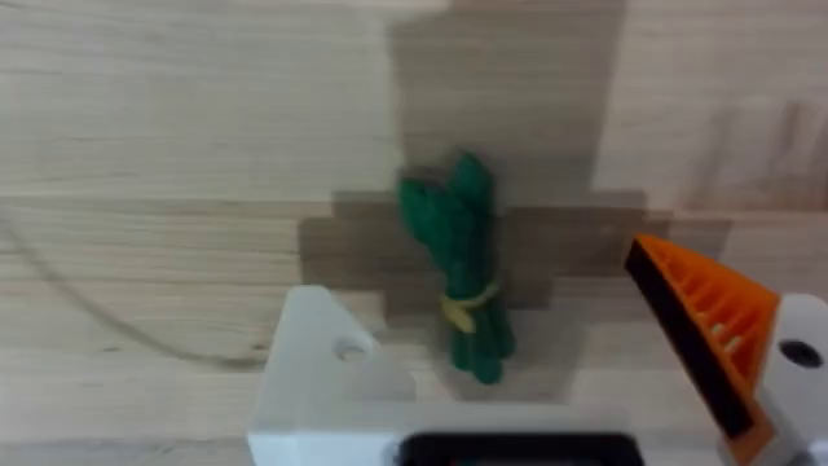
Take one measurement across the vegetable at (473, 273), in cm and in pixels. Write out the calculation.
Physical span ~ 8.4 cm
Endpoints: (442, 179), (504, 362)
Apparent span = sqrt((504 - 442)**2 + (362 - 179)**2) = 193 px
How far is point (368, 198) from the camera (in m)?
0.185
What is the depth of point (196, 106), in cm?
16.7
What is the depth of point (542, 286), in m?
0.209
